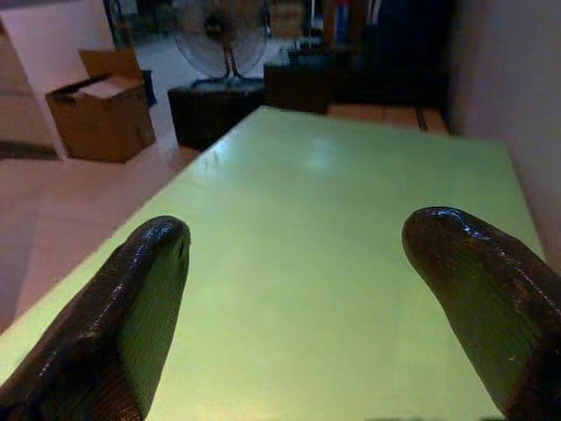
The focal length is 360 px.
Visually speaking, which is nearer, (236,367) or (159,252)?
(159,252)

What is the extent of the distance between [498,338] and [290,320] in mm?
238

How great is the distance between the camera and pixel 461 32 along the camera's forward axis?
0.860m

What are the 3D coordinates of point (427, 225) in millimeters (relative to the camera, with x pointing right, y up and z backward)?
(38, -5, -92)

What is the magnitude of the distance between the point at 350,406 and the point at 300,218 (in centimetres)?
20.9

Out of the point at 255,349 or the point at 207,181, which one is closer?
the point at 255,349

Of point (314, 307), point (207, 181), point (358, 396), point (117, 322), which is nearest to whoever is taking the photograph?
point (117, 322)

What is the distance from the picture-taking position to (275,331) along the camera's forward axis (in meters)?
0.287

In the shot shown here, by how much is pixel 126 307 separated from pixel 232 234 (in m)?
0.322

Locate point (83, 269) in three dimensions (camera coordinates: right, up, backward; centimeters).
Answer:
(-19.4, -6.3, -34.4)

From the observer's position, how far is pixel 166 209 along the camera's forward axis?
0.419 m

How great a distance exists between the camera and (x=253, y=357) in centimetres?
26.7

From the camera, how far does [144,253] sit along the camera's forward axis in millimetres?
75

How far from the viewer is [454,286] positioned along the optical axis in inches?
3.27

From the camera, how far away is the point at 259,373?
257 millimetres

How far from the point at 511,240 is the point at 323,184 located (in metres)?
0.394

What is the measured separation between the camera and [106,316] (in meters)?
0.060

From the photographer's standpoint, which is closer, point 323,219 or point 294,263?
point 294,263

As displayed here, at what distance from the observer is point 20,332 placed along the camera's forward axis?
0.288 meters

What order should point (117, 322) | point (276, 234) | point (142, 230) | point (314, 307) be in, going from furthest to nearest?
point (276, 234) → point (314, 307) → point (142, 230) → point (117, 322)

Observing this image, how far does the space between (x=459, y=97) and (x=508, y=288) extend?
2.904 ft

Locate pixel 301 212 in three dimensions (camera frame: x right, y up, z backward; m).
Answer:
(0.023, -0.008, -0.417)

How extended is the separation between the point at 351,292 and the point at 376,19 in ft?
3.287
